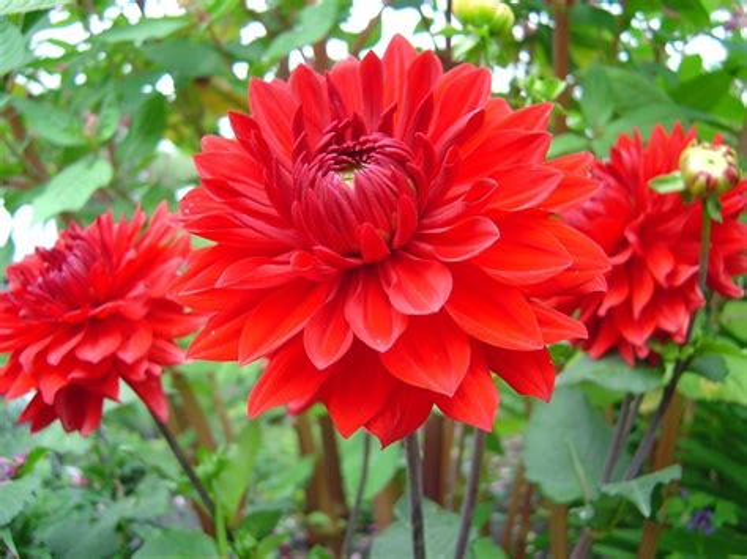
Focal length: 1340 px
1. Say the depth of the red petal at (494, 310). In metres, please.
0.430
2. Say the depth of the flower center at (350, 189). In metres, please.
0.437
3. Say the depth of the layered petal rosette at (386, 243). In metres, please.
0.451
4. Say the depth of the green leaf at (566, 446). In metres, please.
0.659
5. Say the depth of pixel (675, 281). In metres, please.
0.537
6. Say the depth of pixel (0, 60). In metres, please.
0.553
